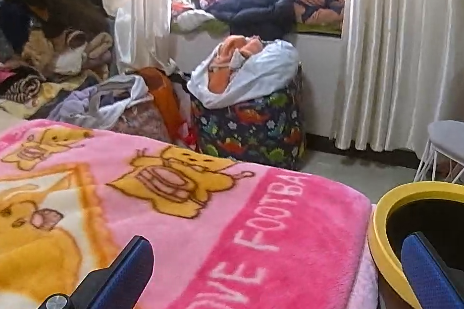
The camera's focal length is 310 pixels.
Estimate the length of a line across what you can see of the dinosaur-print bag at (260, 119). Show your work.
Actual size: about 50.8 cm
Edge pixels: (194, 122), (303, 118)
Apparent size = sqrt((303 - 194)^2 + (122 - 118)^2) = 109 px
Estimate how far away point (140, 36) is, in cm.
159.0
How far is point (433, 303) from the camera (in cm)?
8.0
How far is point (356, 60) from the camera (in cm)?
129.7
